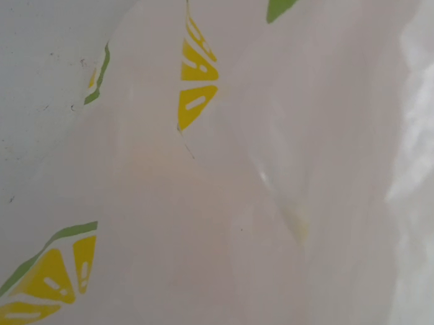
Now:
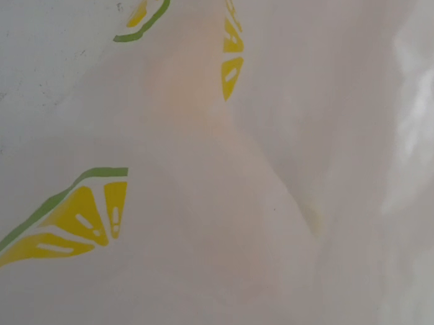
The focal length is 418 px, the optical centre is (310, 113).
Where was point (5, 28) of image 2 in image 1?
out of view
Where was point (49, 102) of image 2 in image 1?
[11, 156]
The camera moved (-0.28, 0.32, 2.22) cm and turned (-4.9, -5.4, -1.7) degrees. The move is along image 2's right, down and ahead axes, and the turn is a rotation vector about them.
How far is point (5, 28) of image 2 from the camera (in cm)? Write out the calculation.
Match in image 1: out of view, so can't triangulate
Depth by eye ~ 24.1 cm
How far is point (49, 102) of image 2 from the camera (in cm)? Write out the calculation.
Match in image 1: (11, 156)
Lens distortion: small
Corrected for the turn = (11, 156) rotated by (4.9, 5.4, 1.7) degrees = (67, 111)
Shift in x = 67 - 49 = 18 px
Pixels from centre = 67 - 310 = -243 px
Depth = (focal length * move right - pixels from centre * move ahead) / shift = (418 * (-0.28) - (-243) * 2.22) / 18 = (-117.04 - (-539.46)) / 18 = 422.42 / 18 = 23.5 cm
